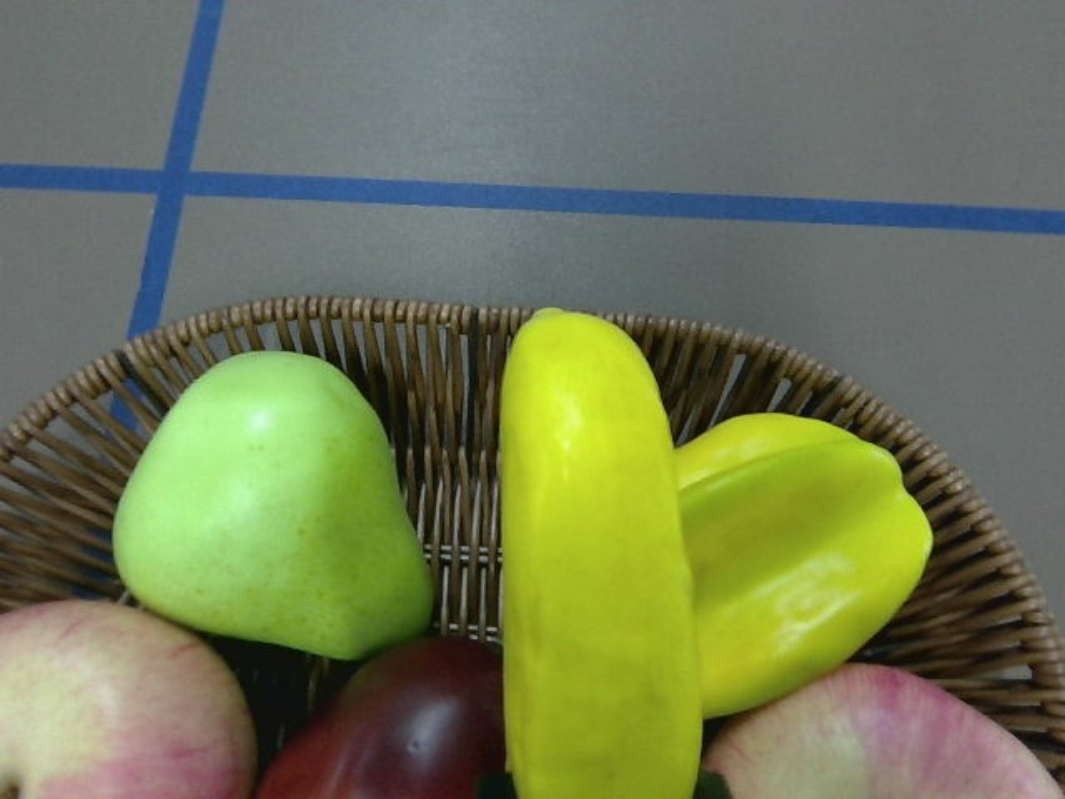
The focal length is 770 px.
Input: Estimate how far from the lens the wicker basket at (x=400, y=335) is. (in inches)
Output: ~9.1 in
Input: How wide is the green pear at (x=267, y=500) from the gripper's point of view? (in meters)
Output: ~0.069 m
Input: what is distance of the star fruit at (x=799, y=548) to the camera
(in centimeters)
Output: ~17.2 cm
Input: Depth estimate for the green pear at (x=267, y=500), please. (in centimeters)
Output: ~17.6 cm
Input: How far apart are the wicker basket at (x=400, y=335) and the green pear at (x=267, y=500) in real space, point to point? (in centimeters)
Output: ~7.3 cm
